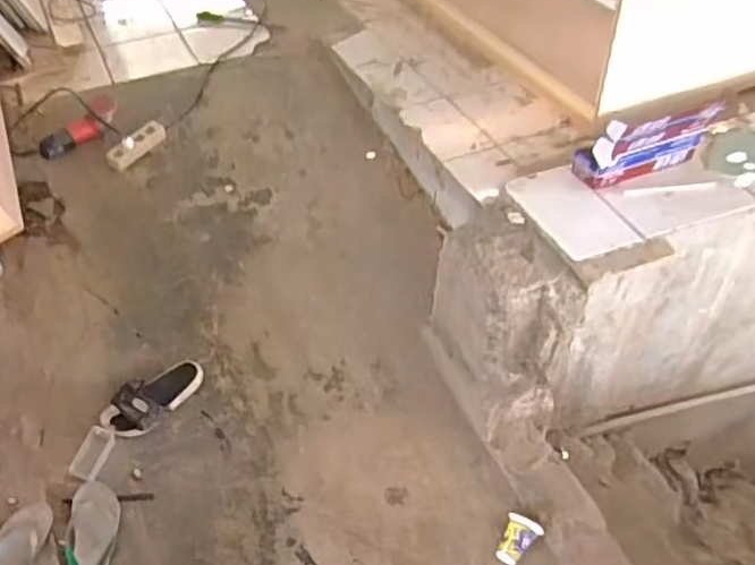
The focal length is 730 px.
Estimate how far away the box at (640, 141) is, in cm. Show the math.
Edges: (572, 159), (726, 109)
True size ≈ 36.5 cm
Size in pixels = sqrt((726 - 572)^2 + (159 - 109)^2) = 162 px
Depth = focal length * true size / size in pixels = 730 * 36.5 / 162 = 164.5 cm
